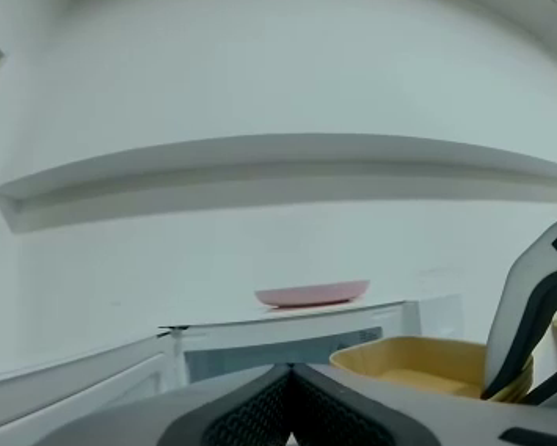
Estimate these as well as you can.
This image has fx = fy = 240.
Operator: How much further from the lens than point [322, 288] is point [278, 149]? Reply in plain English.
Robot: 37.3 cm behind.
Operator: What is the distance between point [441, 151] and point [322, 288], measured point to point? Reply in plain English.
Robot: About 76.5 cm.
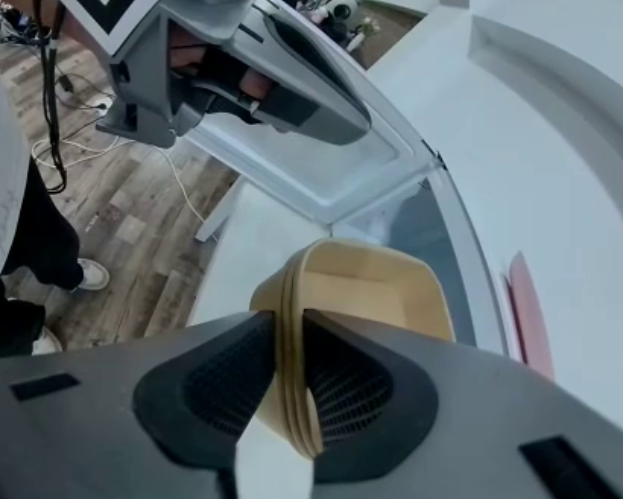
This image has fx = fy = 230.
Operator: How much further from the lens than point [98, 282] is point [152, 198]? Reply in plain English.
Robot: 24.4 cm behind.
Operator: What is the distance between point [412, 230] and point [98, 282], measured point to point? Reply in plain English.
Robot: About 102.9 cm.
